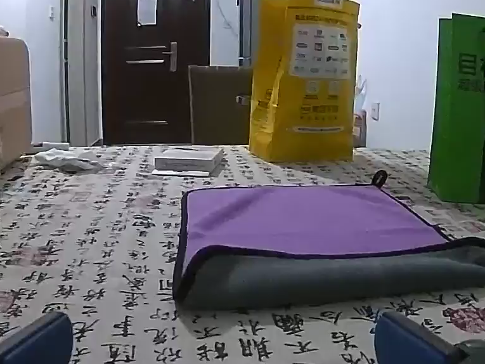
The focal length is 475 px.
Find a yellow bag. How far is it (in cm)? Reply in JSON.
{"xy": [308, 81], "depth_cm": 81.6}
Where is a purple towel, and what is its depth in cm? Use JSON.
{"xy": [311, 220], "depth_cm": 54.4}
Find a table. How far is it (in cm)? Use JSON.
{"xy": [38, 259], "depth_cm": 42.9}
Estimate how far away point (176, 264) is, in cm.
42.4
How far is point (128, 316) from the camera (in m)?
0.337
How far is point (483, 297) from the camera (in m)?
0.363
